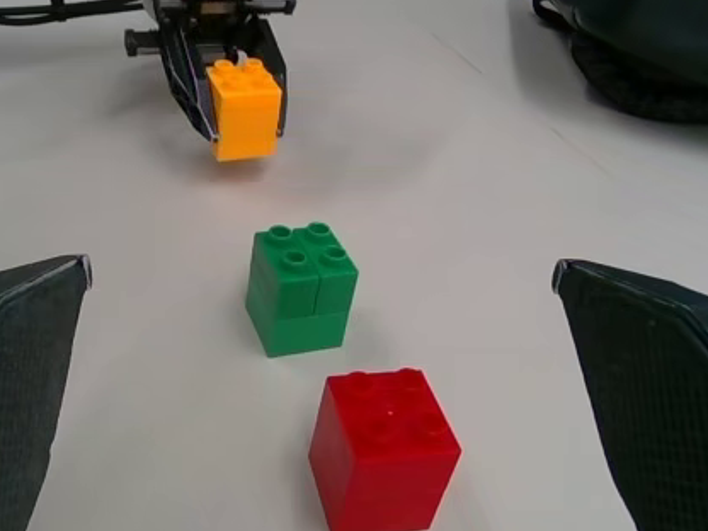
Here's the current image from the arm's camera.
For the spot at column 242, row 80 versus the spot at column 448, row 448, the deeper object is the spot at column 242, row 80.
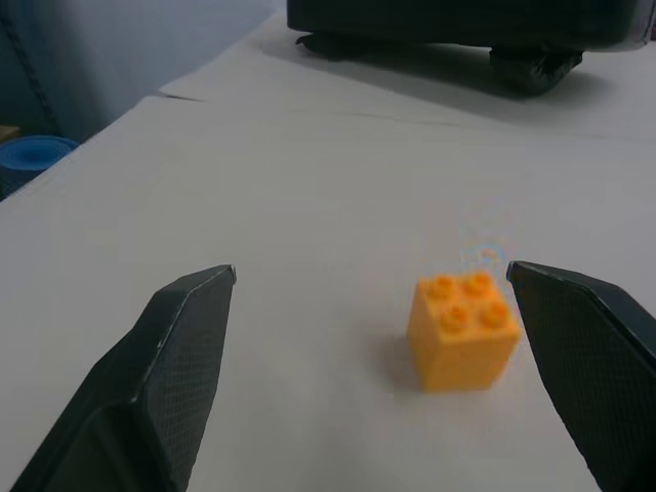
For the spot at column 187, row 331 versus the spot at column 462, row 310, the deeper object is the spot at column 462, row 310.
